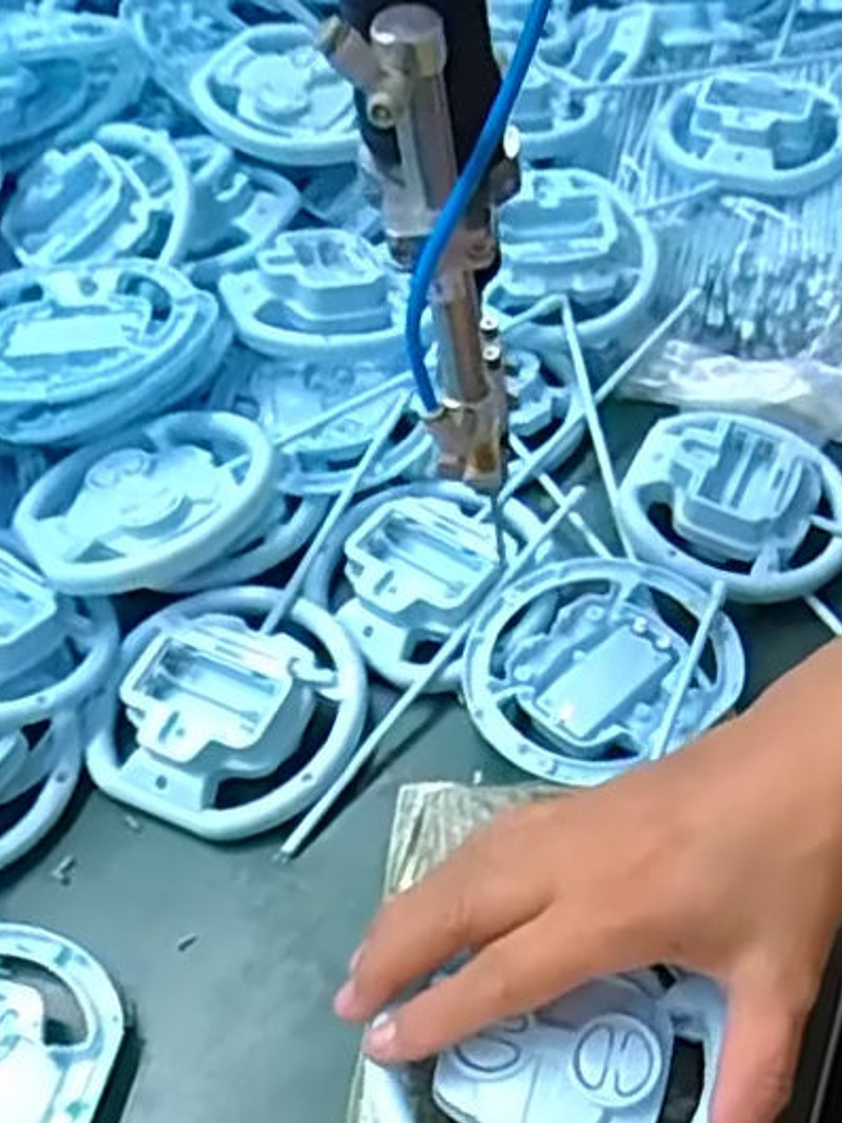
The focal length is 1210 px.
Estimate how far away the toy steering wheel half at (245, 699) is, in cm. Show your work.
Edge pixels: (92, 715), (369, 715)
Physical span ≈ 10.5 cm
Span in the image = 369 - 92 = 277 px
Distance = focal length × physical span / span in the image = 1210 × 10.5 / 277 = 45.9 cm
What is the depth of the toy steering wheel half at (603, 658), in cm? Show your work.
Edge pixels: (461, 675), (745, 675)
Physical span ≈ 11.2 cm
Span in the image = 745 - 461 = 284 px
Distance = focal length × physical span / span in the image = 1210 × 11.2 / 284 = 47.7 cm
